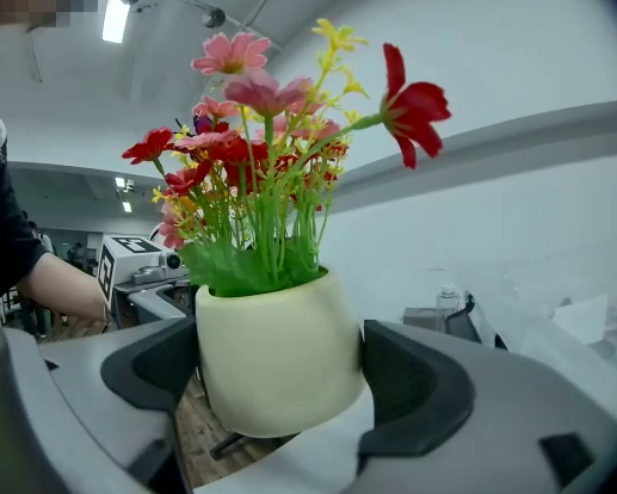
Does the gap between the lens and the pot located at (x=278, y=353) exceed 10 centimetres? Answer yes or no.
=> No.
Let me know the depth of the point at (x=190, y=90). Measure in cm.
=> Approximately 158.2 centimetres.
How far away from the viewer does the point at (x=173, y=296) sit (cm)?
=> Approximately 14.9 centimetres.
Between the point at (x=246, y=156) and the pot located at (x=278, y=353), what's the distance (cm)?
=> Approximately 7.7 centimetres.
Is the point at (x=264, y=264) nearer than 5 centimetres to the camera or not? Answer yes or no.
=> No.
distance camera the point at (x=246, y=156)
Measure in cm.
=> Approximately 6.5 centimetres.
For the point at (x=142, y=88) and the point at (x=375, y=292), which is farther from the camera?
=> The point at (x=142, y=88).
